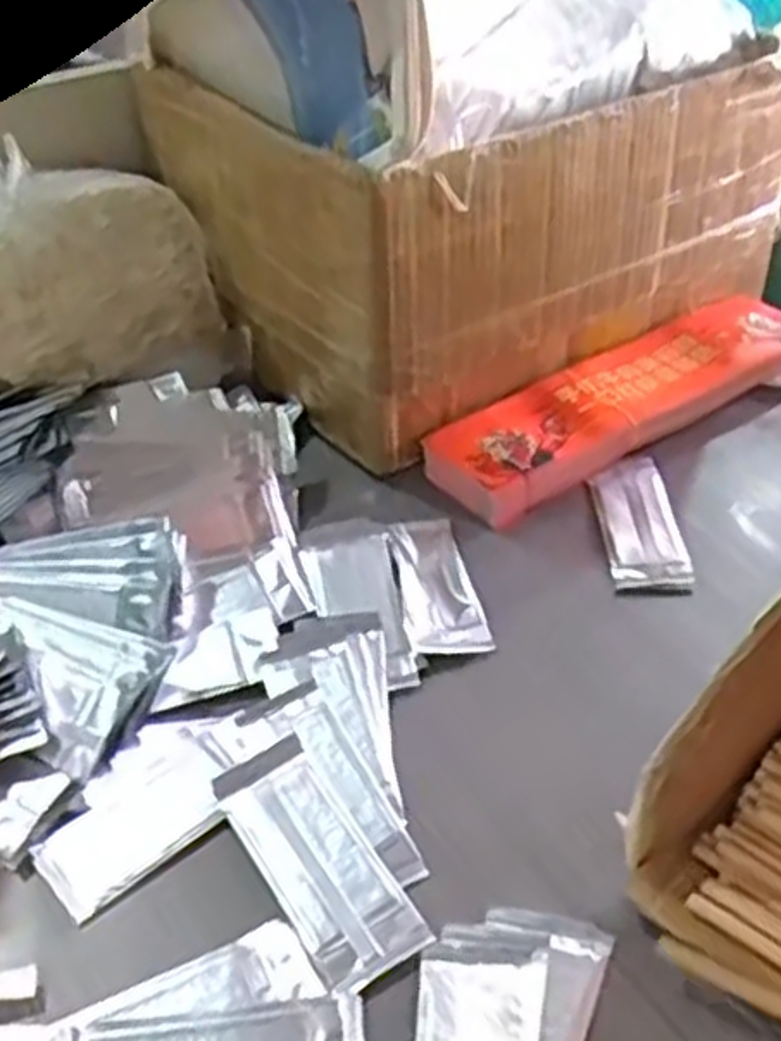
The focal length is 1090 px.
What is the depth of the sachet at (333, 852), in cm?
51.1
